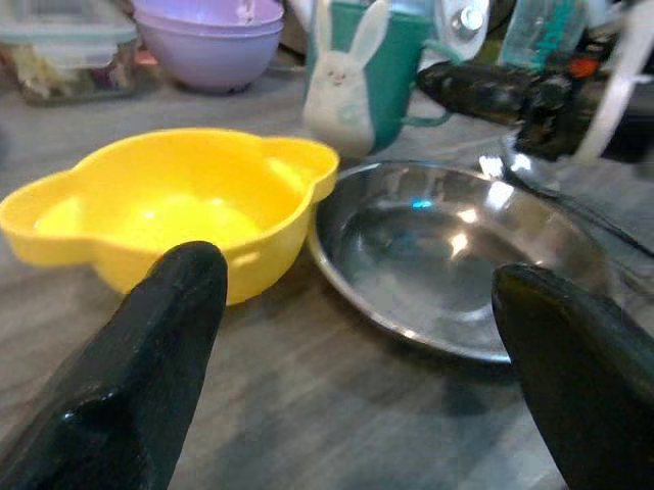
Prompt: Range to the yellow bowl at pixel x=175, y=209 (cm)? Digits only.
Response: 22.4

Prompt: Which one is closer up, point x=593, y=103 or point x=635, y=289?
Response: point x=593, y=103

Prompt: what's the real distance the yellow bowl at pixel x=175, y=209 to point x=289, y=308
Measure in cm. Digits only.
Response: 8.4

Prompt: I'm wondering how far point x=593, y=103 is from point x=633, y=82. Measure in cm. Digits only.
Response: 1.9

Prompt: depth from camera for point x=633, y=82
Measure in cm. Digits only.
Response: 20.2

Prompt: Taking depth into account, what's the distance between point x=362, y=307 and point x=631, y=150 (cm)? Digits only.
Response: 16.3

